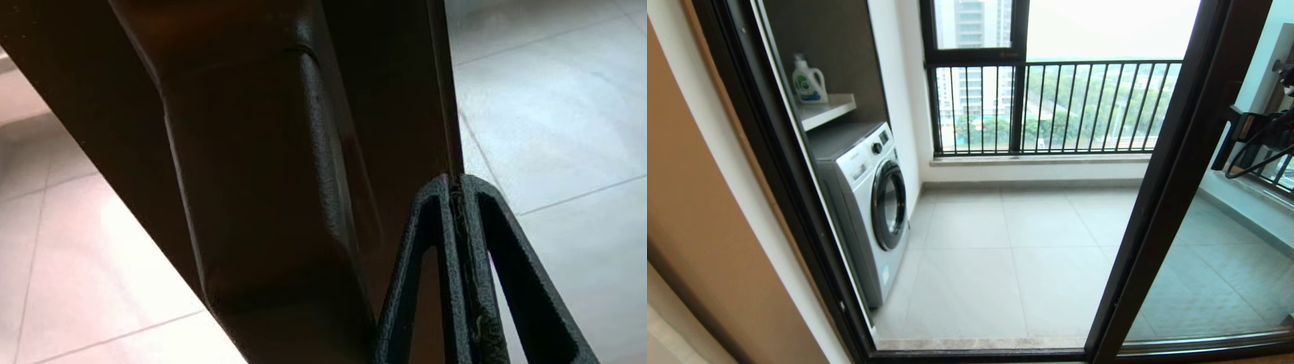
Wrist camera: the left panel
Operator: Looking at this photo, what's the depth of point <597, 92>? Report lengths in metres. Number only.
Robot: 1.44
Operator: What's the distance from my viewpoint to point <180, 331>? Report lengths in metres. Number only.
Robot: 1.29
Operator: Where along the depth axis is point <537, 95>, counting from the camera? Report lengths in metres. Number only.
Robot: 1.48
